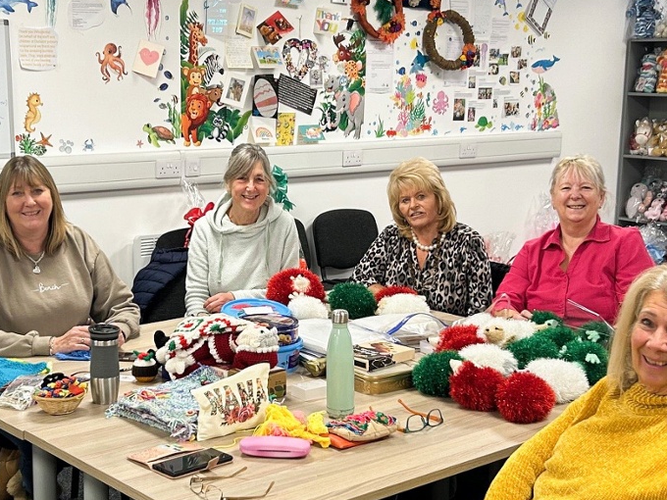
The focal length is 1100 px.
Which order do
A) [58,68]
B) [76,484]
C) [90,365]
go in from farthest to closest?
1. [58,68]
2. [76,484]
3. [90,365]

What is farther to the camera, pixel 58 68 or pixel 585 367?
pixel 58 68

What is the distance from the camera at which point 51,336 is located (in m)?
3.17

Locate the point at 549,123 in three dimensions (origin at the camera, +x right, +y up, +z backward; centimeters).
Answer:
(119, 70, -614)

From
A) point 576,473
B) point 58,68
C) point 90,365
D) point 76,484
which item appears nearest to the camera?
point 576,473

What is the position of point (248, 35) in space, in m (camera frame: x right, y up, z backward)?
(-0.37, 0.93, -4.75)

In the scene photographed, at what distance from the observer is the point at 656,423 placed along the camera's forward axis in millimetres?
1933

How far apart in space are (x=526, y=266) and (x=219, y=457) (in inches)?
67.4

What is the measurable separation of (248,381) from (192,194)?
242 centimetres

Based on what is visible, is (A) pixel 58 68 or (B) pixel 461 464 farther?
(A) pixel 58 68

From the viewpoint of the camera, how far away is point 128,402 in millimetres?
2387

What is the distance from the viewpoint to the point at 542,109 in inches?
239

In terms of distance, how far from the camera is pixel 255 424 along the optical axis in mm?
2346

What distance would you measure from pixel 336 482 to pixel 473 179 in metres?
3.92

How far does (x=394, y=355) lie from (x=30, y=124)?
2.00 metres

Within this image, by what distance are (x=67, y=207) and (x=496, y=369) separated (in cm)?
227

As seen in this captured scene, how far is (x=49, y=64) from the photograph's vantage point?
416 cm

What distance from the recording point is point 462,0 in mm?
5504

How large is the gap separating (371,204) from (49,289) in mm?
2435

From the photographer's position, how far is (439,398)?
2.63 metres

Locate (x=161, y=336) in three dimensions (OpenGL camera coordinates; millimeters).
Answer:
(-467, -236, -2949)

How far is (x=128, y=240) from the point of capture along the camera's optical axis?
4529 mm

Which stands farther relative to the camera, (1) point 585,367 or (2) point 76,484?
(2) point 76,484
